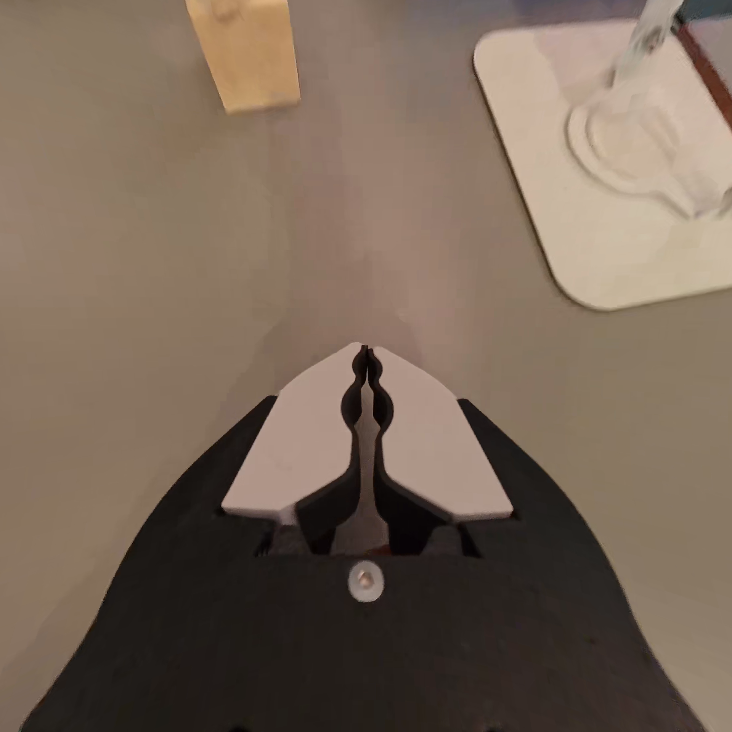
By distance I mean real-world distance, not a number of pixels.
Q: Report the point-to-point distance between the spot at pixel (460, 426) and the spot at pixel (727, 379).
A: My estimate is 20.9 cm.
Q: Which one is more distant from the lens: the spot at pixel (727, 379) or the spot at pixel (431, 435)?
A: The spot at pixel (727, 379) is deeper.
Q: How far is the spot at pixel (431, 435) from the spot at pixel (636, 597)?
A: Roughly 16.3 cm in a straight line.
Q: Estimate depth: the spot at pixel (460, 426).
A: Approximately 8.6 cm.
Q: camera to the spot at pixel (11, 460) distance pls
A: Close to 14.7 cm.
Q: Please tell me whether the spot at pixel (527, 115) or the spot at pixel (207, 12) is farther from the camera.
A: That's the spot at pixel (527, 115).
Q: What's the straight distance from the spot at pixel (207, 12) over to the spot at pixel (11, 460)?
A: My estimate is 24.3 cm.
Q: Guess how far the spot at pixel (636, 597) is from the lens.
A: The spot at pixel (636, 597) sits about 15.1 cm away.
